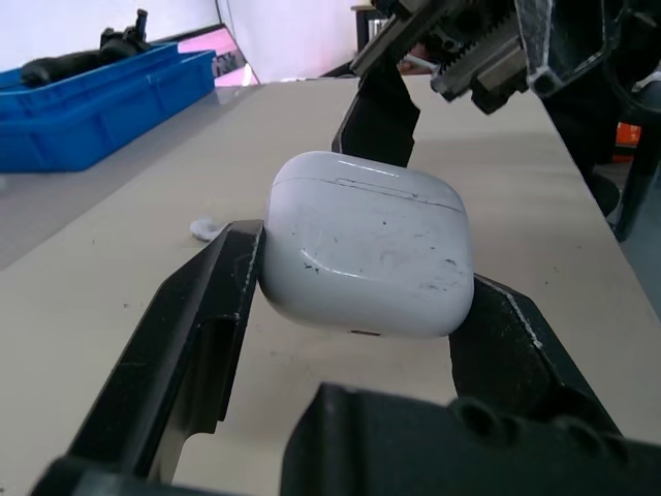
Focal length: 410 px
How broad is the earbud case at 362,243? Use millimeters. The estimated width of the earbud case at 362,243 is 45 millimeters.
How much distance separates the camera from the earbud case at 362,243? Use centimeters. The estimated depth of the earbud case at 362,243 from the camera is 8.6 centimeters.
